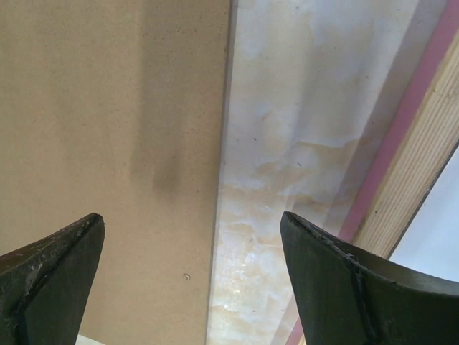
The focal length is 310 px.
The hardboard backing is positioned to the gripper's left.
